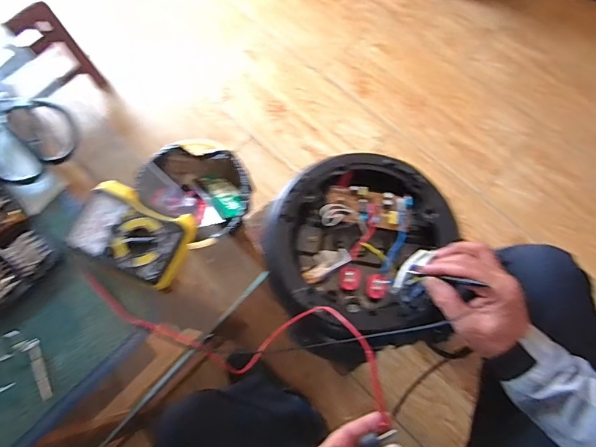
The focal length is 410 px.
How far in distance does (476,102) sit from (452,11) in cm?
36.2

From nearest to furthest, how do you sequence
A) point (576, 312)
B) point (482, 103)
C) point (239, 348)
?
point (576, 312)
point (239, 348)
point (482, 103)

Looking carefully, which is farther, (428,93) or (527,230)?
(428,93)

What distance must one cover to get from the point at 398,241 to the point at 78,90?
122.2cm

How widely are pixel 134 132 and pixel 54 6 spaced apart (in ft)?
1.319

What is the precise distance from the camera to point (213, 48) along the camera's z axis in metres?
1.352

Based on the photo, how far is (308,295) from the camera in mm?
503

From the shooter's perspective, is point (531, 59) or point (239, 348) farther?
point (531, 59)

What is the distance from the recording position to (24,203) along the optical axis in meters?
0.450

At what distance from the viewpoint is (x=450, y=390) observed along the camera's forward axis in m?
0.998

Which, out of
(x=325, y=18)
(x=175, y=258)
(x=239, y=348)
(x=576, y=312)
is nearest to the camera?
(x=175, y=258)

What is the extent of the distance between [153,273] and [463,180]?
39.82 inches

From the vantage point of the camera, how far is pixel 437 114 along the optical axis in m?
1.249

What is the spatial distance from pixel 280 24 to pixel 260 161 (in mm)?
484

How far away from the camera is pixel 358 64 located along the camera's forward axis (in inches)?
51.60

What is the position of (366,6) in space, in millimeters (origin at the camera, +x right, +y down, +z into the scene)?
(232, -734, 1408)

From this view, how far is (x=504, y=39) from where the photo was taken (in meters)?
1.342

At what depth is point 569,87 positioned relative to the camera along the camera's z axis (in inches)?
49.24

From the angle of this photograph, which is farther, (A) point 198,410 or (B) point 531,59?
(B) point 531,59

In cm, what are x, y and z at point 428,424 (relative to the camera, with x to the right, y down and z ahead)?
(31.4, 48.6, 96.8)

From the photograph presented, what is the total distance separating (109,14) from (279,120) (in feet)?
2.011

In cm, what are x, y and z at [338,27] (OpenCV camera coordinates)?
(13.5, -65.3, 138.4)

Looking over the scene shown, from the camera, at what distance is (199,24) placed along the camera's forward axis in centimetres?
132.9
